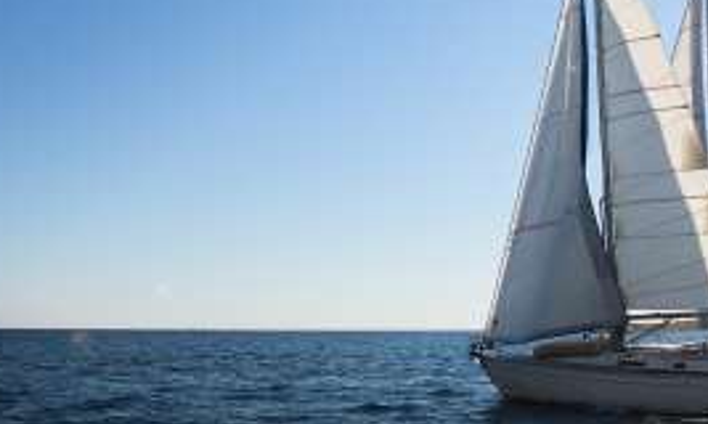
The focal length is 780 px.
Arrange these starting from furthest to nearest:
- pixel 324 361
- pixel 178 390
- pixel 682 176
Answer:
pixel 324 361
pixel 178 390
pixel 682 176

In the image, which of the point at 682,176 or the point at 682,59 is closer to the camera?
the point at 682,176

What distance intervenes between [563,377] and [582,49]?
11.5 m

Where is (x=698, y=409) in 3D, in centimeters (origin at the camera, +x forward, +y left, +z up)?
(2396, -1109, -636)

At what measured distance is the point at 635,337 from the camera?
28.4 m

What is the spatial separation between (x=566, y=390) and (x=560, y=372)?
0.96 meters

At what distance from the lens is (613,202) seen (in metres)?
26.7

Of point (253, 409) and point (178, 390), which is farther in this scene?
point (178, 390)

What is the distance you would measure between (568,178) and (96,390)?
84.8 ft

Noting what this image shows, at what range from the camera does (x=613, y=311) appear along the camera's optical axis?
25.9 metres

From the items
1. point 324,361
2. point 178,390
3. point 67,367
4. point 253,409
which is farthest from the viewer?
point 324,361

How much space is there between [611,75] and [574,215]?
523 cm

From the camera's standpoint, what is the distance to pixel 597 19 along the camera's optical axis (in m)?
27.1

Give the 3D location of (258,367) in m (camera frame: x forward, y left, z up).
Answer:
(62.88, 7.09, -12.10)

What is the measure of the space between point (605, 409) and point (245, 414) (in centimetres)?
1295

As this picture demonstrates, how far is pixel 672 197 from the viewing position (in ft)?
83.8

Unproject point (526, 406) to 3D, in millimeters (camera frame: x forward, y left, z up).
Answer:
(27446, -6226, -6959)

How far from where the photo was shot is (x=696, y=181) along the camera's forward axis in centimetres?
2538

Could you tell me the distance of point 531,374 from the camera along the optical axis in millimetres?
26398

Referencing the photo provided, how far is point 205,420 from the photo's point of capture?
27.9 meters

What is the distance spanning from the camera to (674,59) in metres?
32.6

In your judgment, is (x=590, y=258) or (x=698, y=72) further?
(x=698, y=72)

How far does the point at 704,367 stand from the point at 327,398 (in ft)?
59.0
